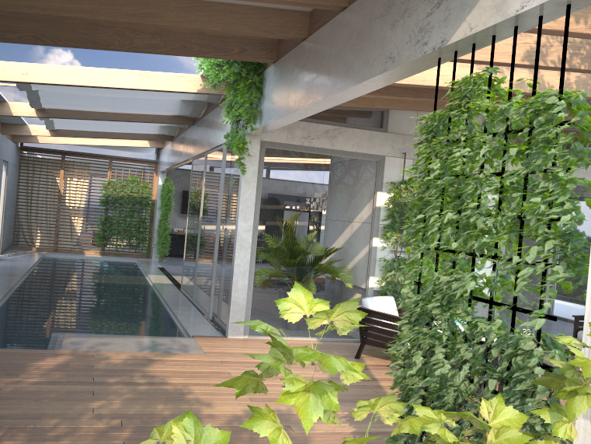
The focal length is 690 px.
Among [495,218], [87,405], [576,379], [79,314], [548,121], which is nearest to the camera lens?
[576,379]

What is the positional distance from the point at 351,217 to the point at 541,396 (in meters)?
6.79

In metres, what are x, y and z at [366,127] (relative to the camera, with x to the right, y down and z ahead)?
(1.00, -1.33, 9.63)

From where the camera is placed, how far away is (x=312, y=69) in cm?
640

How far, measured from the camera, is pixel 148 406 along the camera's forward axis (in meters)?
5.73

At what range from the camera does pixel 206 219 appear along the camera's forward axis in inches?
462

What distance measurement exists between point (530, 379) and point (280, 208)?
21.5 ft

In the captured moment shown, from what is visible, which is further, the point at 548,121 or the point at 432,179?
the point at 432,179

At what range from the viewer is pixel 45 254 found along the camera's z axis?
2034 centimetres

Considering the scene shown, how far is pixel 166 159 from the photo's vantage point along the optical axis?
63.7ft

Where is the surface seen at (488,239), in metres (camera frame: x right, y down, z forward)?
(0.95, 0.09, 3.38)

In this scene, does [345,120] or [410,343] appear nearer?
[410,343]

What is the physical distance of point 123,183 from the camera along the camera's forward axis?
21703 millimetres

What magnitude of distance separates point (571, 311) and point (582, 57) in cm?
548

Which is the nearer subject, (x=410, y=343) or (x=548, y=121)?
(x=548, y=121)

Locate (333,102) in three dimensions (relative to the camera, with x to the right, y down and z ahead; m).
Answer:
(0.34, -1.06, 6.08)

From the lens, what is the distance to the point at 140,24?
6339 millimetres

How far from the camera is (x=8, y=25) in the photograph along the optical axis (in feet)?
23.2

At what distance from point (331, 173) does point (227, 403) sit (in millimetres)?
4321

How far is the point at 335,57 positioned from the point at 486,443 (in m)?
4.19

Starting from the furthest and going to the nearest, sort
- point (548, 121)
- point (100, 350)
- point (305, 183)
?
point (305, 183), point (100, 350), point (548, 121)

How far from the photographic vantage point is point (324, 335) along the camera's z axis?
958cm

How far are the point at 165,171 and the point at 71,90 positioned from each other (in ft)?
32.4
